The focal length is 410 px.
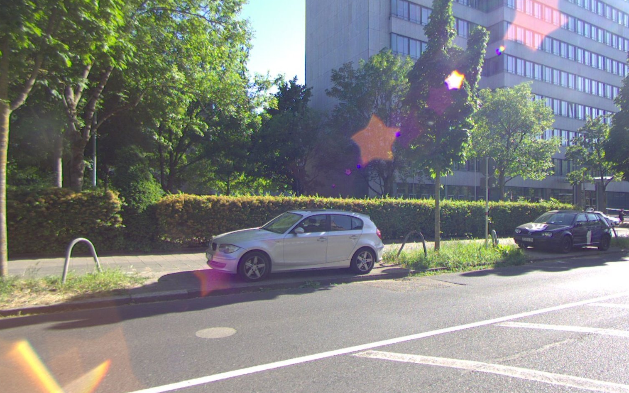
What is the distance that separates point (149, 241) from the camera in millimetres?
12097

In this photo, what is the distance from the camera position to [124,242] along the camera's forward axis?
37.6 feet

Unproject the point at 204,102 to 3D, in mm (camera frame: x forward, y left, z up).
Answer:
(14376, 3851, 3176)

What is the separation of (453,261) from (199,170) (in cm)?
4304

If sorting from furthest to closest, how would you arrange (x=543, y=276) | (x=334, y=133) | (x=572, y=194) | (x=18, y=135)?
(x=572, y=194), (x=334, y=133), (x=18, y=135), (x=543, y=276)

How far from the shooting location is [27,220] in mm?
10241

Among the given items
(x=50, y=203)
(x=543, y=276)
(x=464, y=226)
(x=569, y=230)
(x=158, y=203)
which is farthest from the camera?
(x=464, y=226)

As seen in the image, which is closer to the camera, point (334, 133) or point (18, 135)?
point (18, 135)

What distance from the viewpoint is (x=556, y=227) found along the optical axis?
1407 centimetres

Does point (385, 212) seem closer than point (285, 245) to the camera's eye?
No

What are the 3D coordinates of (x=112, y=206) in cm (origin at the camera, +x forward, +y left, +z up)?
(1125, 555, -26)

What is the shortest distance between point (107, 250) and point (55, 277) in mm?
3178

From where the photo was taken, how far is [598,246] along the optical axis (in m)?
15.2

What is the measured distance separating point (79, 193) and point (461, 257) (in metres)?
10.5

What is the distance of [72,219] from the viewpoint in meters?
10.7

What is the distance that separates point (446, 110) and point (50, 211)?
10.7 m

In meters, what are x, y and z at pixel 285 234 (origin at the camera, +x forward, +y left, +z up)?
(8.66, 0.62, -0.78)

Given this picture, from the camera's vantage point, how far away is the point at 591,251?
47.2 feet

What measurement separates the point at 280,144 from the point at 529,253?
32.6 meters

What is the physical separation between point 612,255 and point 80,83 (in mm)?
16090

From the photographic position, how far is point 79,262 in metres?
10.0

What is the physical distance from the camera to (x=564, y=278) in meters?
9.01

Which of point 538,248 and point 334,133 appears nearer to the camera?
point 538,248
